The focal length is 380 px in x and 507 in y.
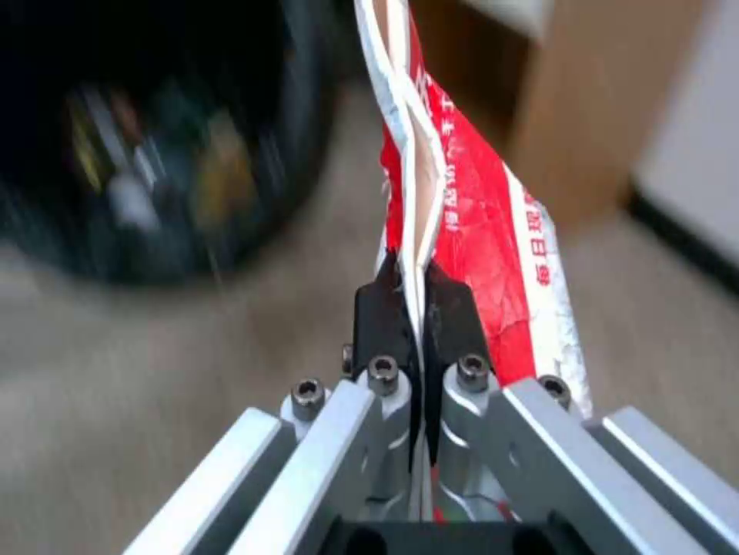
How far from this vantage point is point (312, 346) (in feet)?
1.583

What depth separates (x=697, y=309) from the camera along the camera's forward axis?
0.540 m

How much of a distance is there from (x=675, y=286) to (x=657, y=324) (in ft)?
0.273

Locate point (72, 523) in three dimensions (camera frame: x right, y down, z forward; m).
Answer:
(-0.284, 0.176, 0.356)

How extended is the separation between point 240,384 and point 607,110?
2.094 feet

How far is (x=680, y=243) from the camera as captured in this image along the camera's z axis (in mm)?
623

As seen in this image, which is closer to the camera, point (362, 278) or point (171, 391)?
point (171, 391)

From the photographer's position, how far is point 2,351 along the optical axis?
0.460 meters

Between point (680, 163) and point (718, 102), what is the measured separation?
8.0 centimetres

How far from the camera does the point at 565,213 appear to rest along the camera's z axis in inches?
26.05

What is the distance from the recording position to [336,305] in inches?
20.58

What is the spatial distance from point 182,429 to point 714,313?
719 millimetres

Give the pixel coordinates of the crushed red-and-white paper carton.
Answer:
[469, 223]

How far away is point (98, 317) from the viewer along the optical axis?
0.496m

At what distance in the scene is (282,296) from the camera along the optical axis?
1.734 feet

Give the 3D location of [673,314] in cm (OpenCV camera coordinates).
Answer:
(43.4, 3.9, 53.3)
